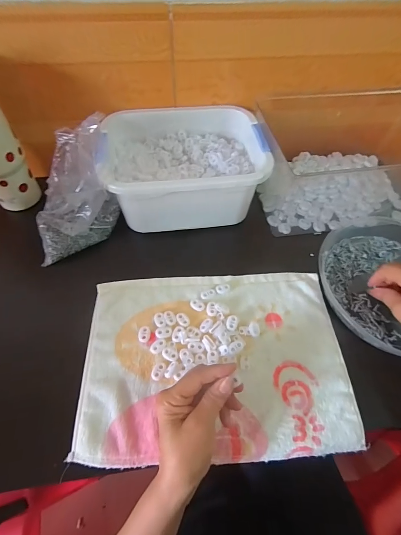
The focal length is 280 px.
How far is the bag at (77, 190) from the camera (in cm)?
42.4
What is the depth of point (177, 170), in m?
0.416
